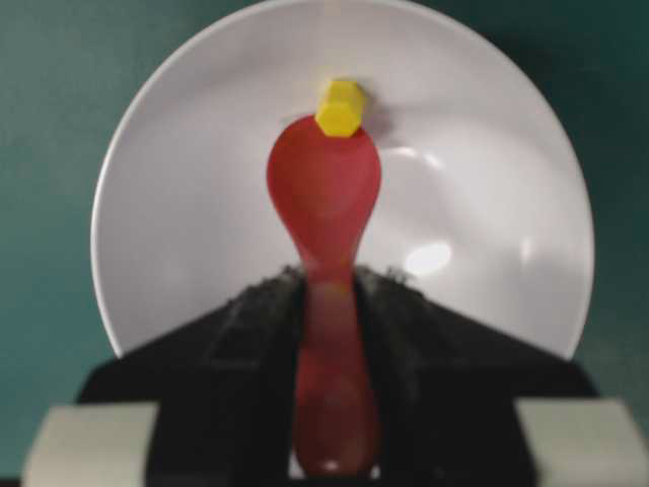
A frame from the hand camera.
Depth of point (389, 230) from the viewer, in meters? It's 0.245 m away.
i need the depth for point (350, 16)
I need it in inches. Roughly 7.7 in.
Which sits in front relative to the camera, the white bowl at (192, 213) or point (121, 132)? Pretty sure it's point (121, 132).
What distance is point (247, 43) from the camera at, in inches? I'd say 8.1 in.
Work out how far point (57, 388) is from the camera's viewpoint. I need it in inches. It's 11.7 in away.
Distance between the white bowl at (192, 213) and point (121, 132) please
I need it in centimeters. It comes to 4.5 cm.
